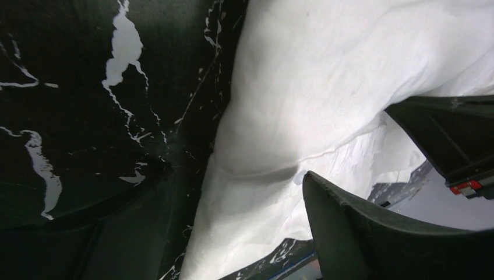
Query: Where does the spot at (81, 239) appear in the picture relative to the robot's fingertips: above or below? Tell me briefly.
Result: In the picture, the spot at (81, 239) is below the robot's fingertips.
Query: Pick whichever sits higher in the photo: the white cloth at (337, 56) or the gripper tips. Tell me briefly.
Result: In the photo, the white cloth at (337, 56) appears higher than the gripper tips.
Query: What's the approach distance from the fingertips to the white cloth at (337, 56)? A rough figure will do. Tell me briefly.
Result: Looks like 3 cm.
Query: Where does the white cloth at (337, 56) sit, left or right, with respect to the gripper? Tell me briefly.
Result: From what I can see, right.
